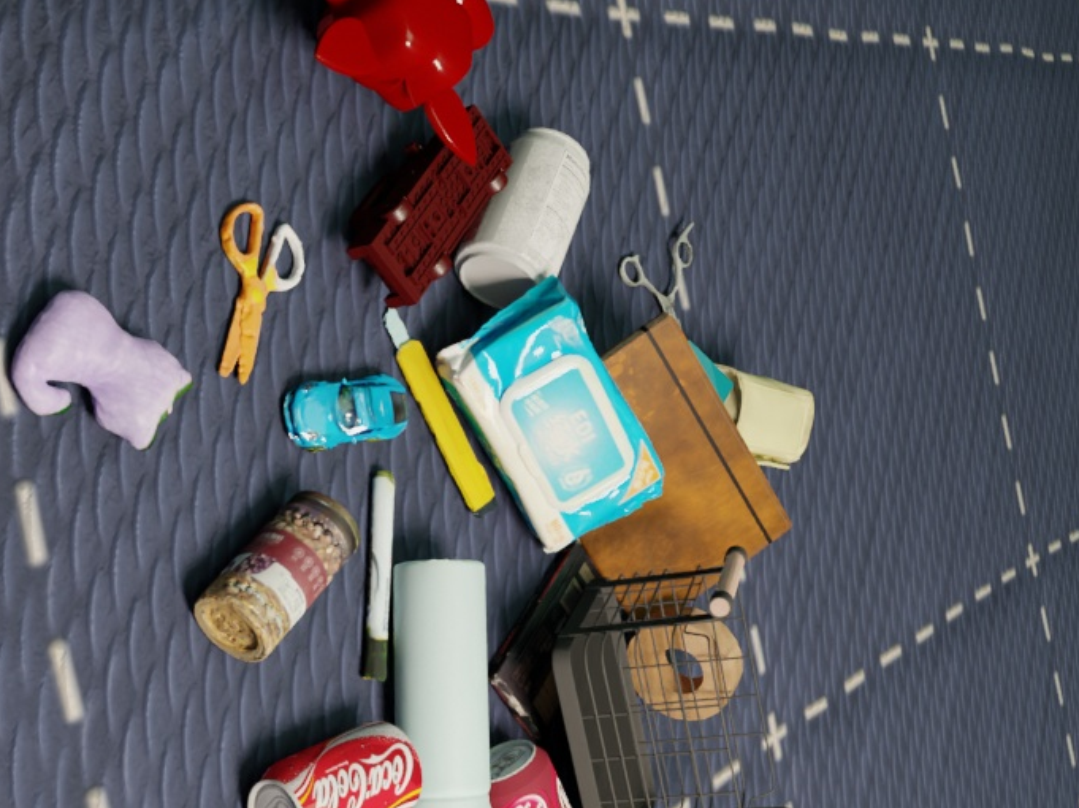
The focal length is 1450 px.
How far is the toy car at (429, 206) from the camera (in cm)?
106.5
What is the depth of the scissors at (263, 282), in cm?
96.7
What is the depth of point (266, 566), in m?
0.893
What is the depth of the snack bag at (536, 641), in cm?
115.0
